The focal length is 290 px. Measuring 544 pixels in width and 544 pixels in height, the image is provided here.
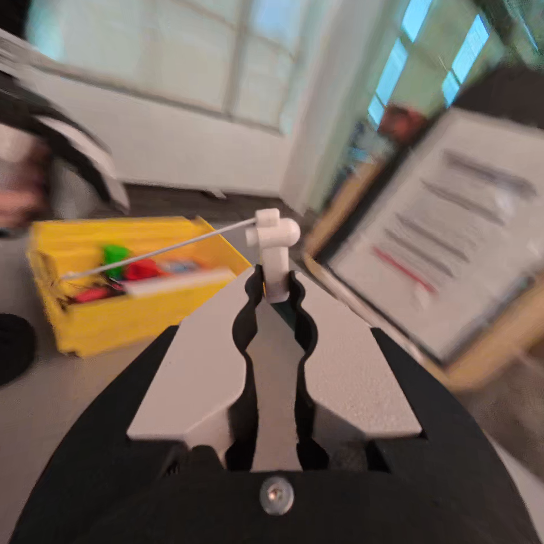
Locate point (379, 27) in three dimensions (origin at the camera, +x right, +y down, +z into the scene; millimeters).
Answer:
(1066, -2388, 3031)

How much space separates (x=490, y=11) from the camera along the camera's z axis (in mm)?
4134

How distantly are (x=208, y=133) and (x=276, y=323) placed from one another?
288.8 cm

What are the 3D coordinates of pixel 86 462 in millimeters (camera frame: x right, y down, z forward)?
(-37, 39, 57)

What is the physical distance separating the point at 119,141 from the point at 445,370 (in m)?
2.970

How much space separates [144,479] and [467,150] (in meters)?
0.500

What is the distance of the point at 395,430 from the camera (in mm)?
61

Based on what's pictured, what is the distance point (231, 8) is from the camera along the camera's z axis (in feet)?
8.543

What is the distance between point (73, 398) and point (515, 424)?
208.2 cm

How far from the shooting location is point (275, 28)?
2.864m

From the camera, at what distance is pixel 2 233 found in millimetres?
255

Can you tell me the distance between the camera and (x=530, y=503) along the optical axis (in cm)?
38.0

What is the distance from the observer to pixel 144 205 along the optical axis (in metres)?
2.562

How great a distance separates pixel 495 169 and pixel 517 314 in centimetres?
18.8

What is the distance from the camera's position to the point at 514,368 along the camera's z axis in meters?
1.980

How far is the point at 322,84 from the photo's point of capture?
324.7 centimetres

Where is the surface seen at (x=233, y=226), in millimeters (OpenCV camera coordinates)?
(-39, -45, 306)
